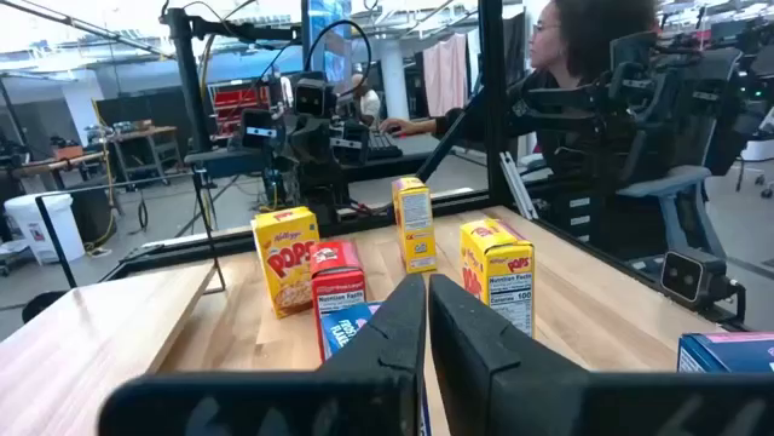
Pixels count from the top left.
(1) How far must the jaws travel forward to reach the level of the yellow box at 498,254, in centimetres?
Solution: 17.8 cm
(2) Could you work out how far sideways the hand has to go to line up with the yellow box at 498,254, in centimetres?
Solution: right: 7.2 cm
(3) hmm, the red box at 334,265... left of my hand or right?
Solution: left
